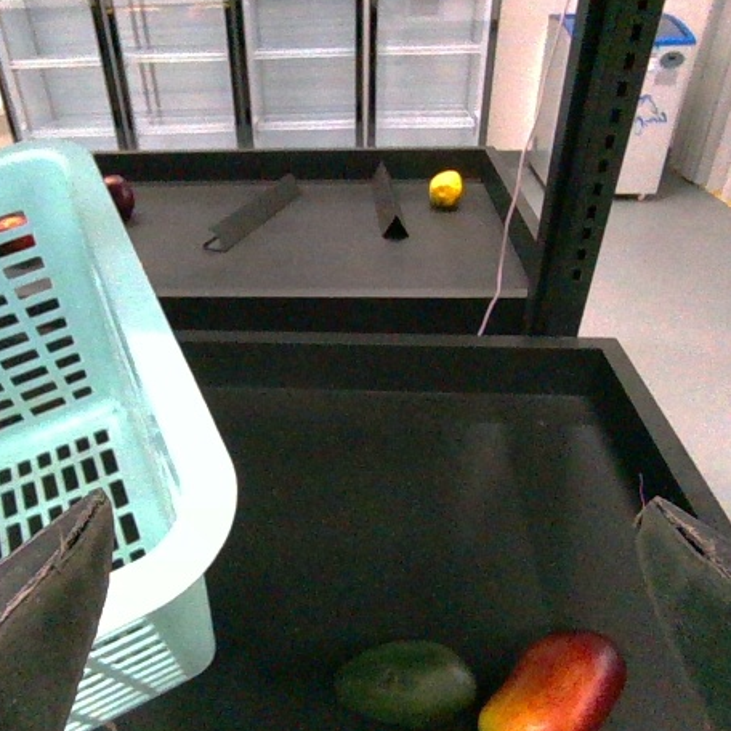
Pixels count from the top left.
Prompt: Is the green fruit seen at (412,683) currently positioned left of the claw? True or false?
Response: False.

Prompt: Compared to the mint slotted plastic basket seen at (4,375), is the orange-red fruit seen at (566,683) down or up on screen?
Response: Down.

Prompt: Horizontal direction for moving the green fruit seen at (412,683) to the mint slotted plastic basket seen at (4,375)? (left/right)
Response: Left.

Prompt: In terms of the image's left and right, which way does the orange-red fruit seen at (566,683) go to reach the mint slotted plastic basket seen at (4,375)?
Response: Left.

